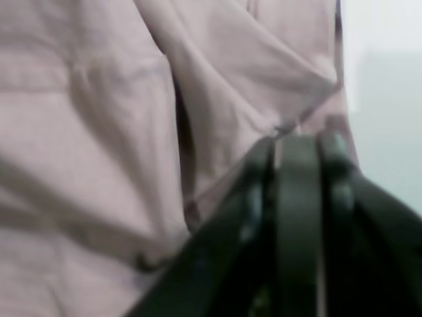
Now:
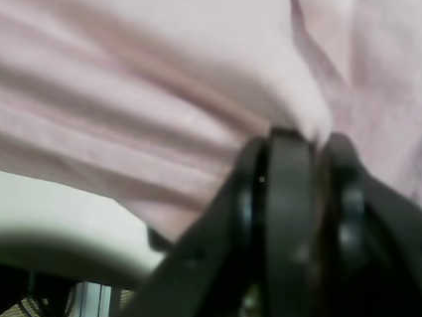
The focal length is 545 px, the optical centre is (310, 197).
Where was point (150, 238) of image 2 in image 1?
out of view
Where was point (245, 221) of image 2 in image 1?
on the gripper
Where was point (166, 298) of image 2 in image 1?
on the gripper
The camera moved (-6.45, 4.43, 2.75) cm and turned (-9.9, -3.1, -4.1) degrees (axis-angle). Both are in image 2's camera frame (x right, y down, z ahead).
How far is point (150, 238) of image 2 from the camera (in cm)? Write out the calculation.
Match in image 1: out of view, so can't triangulate
Estimated depth: about 20.9 cm
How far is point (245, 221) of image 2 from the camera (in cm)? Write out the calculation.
Match in image 1: it moves with the camera, so can't triangulate
Estimated depth: about 9.3 cm
